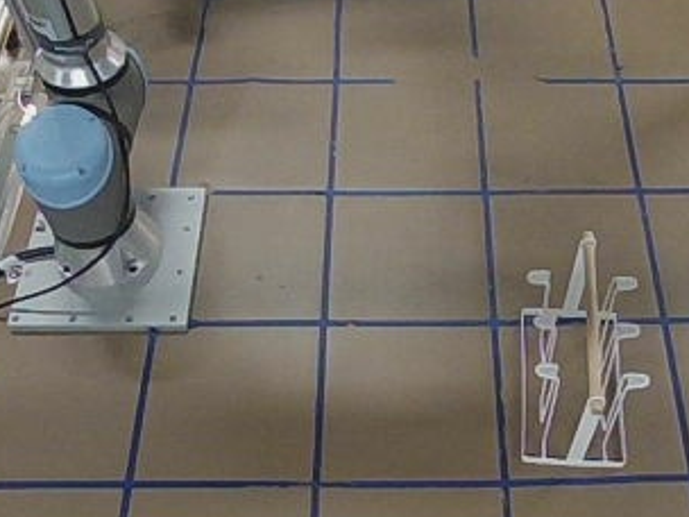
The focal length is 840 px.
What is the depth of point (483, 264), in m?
1.23
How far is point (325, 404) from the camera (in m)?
1.12
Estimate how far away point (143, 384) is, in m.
1.14
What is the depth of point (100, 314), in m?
1.18
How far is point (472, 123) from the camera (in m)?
1.37
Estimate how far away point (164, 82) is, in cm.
142.2
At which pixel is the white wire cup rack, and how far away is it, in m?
(572, 354), 1.146 m
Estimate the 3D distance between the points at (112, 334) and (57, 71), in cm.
35.0
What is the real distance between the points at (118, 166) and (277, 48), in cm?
50.5
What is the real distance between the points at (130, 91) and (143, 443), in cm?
46.7
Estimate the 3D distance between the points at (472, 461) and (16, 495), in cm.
57.9
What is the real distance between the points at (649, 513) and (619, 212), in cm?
48.0
